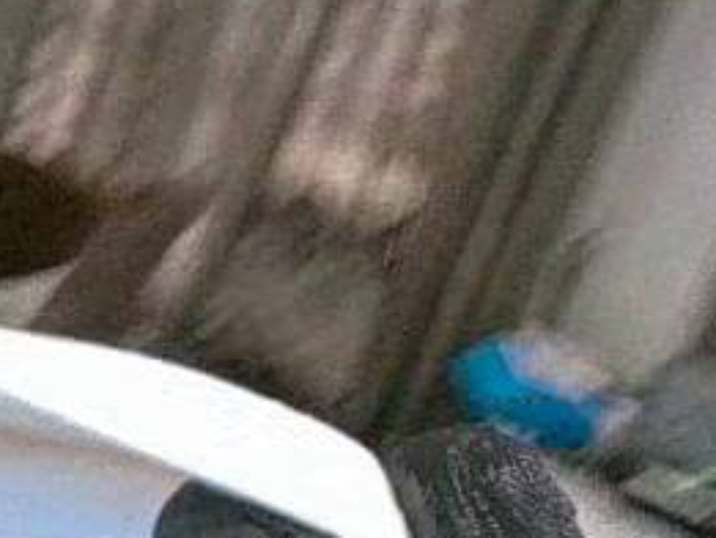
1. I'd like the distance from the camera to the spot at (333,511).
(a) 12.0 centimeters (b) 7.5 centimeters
b
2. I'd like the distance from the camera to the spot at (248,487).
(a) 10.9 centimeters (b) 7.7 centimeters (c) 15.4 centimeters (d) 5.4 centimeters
b
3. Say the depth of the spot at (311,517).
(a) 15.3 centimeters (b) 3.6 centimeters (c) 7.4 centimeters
c
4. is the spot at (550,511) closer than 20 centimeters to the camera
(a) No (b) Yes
b
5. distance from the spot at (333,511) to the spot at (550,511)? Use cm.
1.5 centimeters
